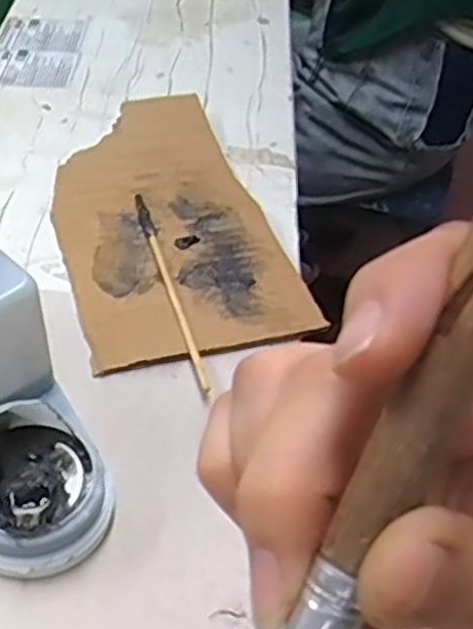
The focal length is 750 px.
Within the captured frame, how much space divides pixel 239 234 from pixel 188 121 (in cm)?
14.7

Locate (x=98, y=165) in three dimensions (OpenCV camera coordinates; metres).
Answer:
(-0.110, -0.118, 0.595)

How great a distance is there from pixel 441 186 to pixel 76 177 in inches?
24.89

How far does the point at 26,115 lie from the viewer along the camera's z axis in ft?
2.154

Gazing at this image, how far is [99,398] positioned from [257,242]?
173 mm

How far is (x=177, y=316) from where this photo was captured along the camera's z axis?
47.4cm

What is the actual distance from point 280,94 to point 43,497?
478mm

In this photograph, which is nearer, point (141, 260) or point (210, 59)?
point (141, 260)

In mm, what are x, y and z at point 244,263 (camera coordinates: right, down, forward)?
(4, -34, 522)

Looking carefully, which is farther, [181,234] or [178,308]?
[181,234]

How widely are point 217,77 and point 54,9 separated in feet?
0.718

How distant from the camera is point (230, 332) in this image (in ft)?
1.551

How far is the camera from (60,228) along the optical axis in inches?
21.33

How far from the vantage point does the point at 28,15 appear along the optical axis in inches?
31.31

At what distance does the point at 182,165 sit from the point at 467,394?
0.505 metres

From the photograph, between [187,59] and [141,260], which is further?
[187,59]

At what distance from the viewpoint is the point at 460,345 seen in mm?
120

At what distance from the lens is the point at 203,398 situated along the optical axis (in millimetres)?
437

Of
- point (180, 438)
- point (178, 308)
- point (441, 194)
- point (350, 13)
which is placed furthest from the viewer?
point (441, 194)

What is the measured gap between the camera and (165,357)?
0.453 m

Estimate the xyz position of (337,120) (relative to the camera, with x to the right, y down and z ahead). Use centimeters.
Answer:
(11.9, -23.6, 96.2)

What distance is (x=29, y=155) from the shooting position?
61.0 cm

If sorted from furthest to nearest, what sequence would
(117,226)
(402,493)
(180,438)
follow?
(117,226), (180,438), (402,493)
